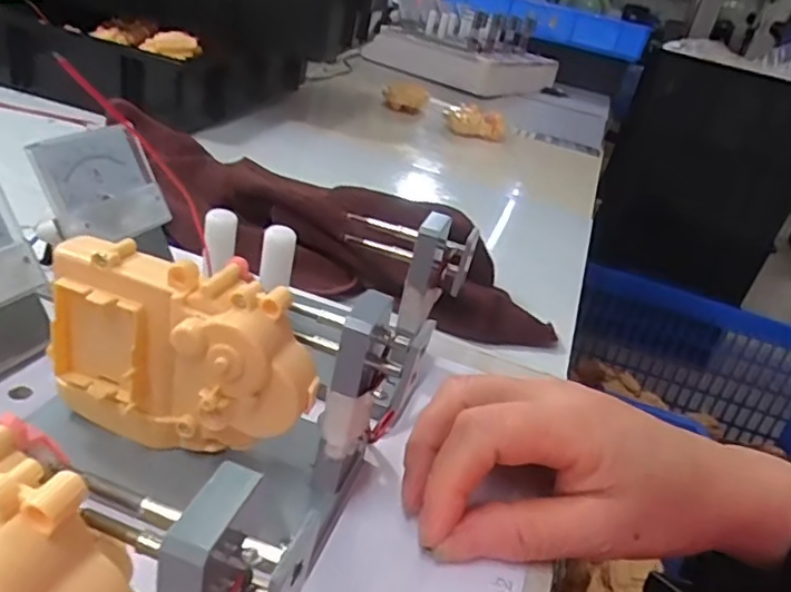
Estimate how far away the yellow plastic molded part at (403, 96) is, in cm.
119.2
